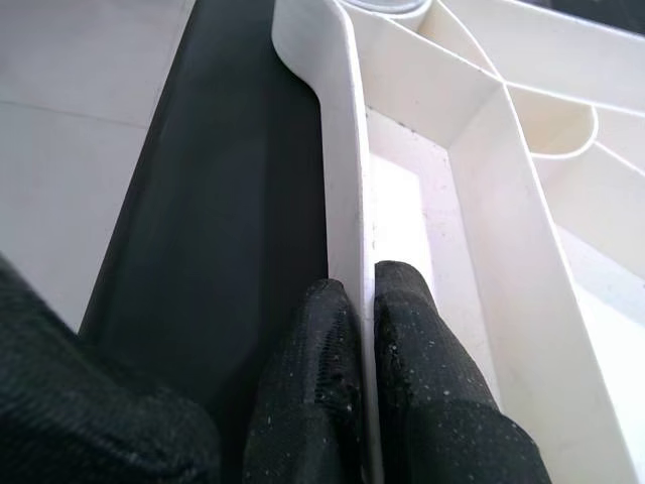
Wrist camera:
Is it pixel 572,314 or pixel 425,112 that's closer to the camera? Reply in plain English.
Pixel 572,314, I think.
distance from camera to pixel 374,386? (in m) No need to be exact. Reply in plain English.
Somewhere near 0.07 metres.
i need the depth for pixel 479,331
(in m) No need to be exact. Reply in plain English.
Roughly 0.13 metres from the viewpoint.
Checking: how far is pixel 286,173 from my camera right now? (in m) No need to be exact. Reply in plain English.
0.14 metres from the camera.
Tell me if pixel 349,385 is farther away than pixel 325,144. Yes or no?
No.
